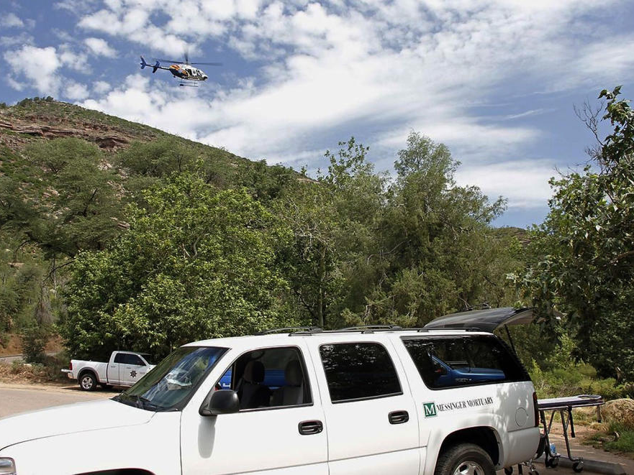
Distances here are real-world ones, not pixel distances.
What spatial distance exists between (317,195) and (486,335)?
2697 centimetres

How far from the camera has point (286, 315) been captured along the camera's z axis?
26.1m

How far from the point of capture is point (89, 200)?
32934 mm

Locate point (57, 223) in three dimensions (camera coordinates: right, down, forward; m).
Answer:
(-15.06, -0.79, 32.61)

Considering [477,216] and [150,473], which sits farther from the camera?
[477,216]

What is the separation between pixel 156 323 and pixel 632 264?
1771cm

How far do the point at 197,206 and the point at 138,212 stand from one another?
2542 mm

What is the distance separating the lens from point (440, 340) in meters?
5.93

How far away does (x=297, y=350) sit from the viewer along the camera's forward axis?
5058mm

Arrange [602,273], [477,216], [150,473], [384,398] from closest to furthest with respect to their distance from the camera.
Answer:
[150,473] → [384,398] → [602,273] → [477,216]

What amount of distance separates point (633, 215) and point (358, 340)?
13.4 ft

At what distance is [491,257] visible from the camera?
2549 centimetres

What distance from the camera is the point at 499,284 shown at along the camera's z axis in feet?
81.6

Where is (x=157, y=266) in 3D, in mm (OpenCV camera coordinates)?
(-6688, 1241, 23609)

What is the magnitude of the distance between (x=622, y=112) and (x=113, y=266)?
20896 millimetres

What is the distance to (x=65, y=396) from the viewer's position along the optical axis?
732 inches

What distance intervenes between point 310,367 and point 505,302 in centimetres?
2120

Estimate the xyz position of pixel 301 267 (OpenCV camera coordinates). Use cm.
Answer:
(-82, 164, 3028)

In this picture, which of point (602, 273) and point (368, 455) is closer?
point (368, 455)

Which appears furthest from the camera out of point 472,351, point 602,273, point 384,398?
point 602,273

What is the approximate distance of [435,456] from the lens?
5.27 m

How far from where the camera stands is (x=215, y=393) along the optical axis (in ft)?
14.1

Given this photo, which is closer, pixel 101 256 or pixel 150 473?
pixel 150 473
